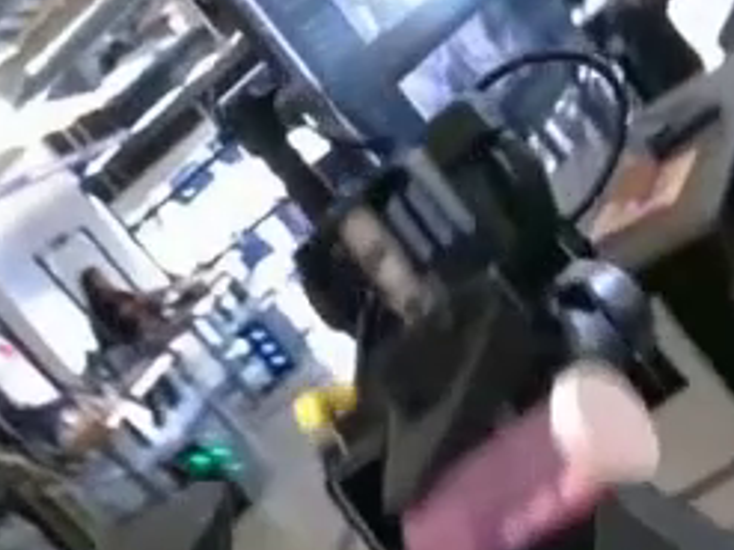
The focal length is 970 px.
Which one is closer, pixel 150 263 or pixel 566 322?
pixel 566 322

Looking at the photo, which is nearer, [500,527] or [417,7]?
[500,527]

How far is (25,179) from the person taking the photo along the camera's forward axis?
516.4 centimetres

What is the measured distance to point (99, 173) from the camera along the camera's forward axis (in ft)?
17.17

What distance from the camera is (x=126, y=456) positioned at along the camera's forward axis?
196.14 inches

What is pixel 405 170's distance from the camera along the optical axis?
32.0cm

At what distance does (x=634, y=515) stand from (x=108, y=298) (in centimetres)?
527.5

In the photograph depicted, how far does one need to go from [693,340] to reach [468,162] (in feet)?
2.34

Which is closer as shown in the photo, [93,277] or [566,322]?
[566,322]

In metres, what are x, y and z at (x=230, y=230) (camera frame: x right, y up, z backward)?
(-0.762, 0.238, -5.366)

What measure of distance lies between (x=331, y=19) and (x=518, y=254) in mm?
784

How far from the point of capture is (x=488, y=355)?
0.27m

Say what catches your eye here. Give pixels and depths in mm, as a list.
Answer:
- pink bottle [512,471]: 250 mm

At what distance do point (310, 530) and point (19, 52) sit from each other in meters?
2.86

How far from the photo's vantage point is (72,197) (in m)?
5.21

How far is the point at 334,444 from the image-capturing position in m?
0.36

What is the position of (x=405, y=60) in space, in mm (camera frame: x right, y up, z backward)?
(45, 256, -1190)

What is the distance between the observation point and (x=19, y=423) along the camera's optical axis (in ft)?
15.94
